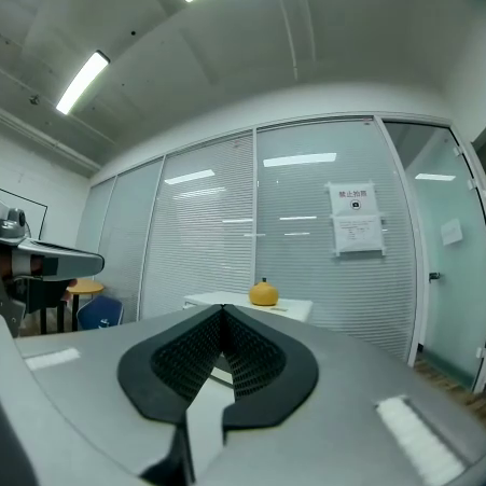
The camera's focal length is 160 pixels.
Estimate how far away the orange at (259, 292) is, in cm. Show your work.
Real span ≈ 8.8 cm
Endpoints: (249, 292), (277, 292)
Span in the image = 277 − 249 = 28 px
Depth = focal length × real span ÷ span in the image = 160 × 8.8 ÷ 28 = 50.3 cm
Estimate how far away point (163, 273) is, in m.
1.34
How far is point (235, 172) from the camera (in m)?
1.30
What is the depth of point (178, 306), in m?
1.20
